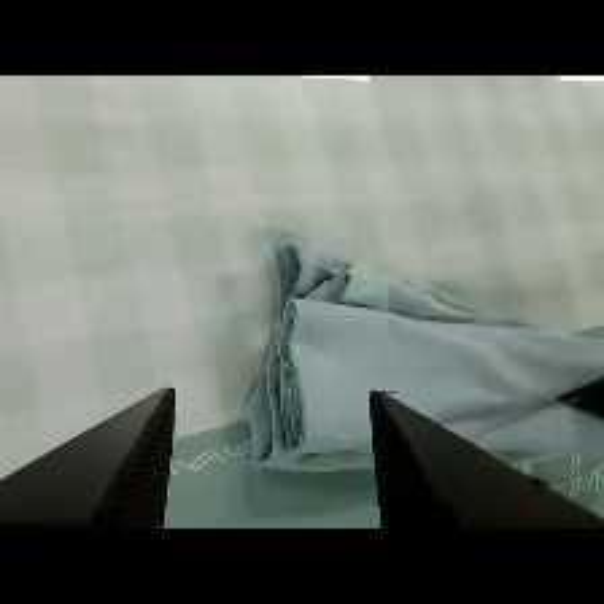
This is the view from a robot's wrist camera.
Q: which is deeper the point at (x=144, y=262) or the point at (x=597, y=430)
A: point at (x=597, y=430)
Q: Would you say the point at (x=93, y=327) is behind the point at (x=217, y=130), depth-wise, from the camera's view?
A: No
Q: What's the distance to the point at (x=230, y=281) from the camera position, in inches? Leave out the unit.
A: 19.1
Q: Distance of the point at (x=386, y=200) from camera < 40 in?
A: Yes
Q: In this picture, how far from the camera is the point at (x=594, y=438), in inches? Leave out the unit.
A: 21.6
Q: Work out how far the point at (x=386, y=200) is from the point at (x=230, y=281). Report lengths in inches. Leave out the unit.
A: 7.1
